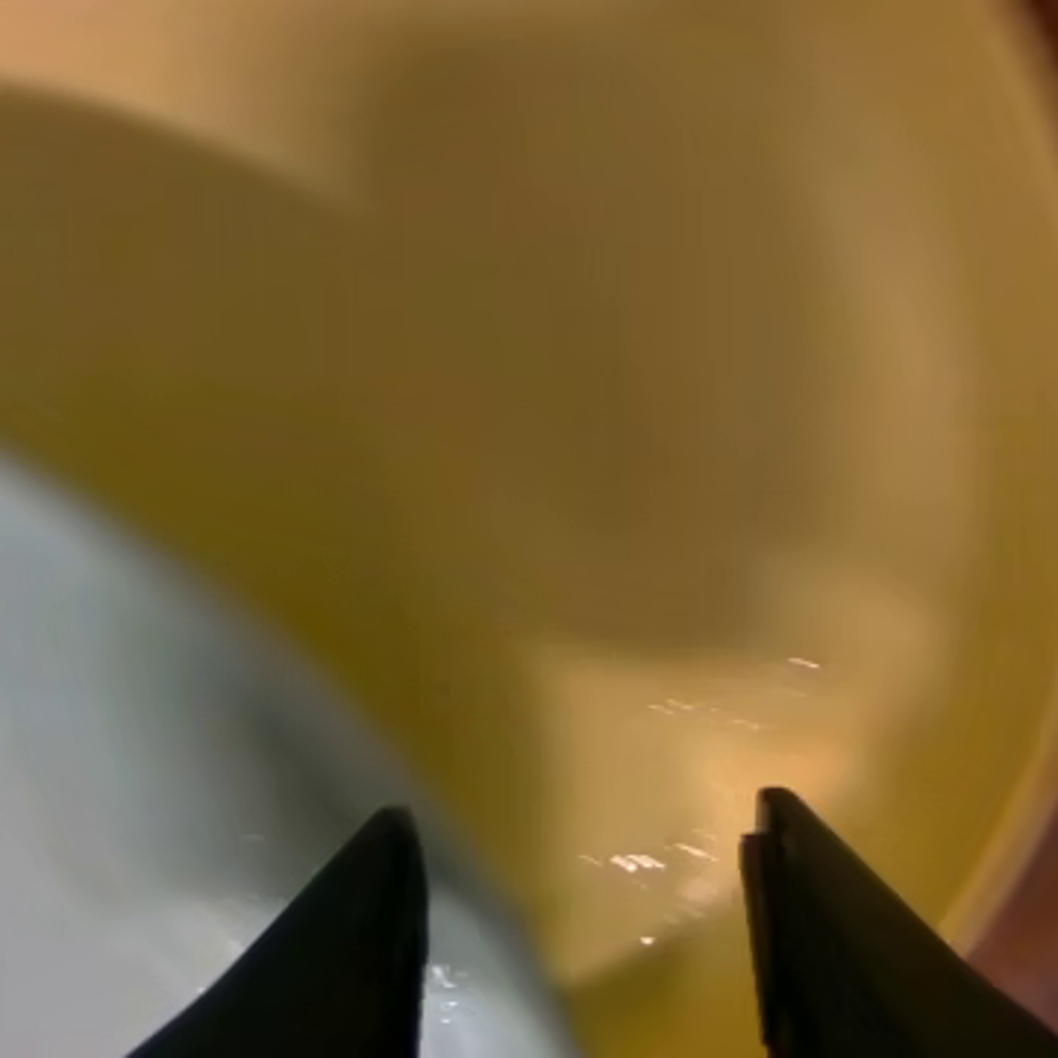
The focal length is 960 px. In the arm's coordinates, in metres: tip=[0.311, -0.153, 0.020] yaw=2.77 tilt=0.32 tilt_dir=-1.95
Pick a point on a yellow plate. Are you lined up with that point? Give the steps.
Yellow plate: at (548, 318)
Going straight down, the gripper lands at: (560, 775)
Gap right in the image ≈ -0.002 m
Gap up in the image ≈ 0.057 m
Image right, in the arm's axes = (cos(yaw), sin(yaw)) = (cos(2.77), sin(2.77)) = (-0.932, 0.363)
Image up, in the arm's axes = (-sin(yaw), cos(yaw)) = (-0.363, -0.932)
Move = gap right × image right + gap up × image up = -0.002 × (-0.932, 0.363) + 0.057 × (-0.363, -0.932) = (-0.019, -0.054) m
Goal = tip + move = (0.311, -0.153) + (-0.019, -0.054) = (0.292, -0.207) m
Length of the move = √((-0.019)² + (-0.054)²) = 0.057 m
Lined up (within 0.02 m)? 0.057 ≥ 0.02, so no
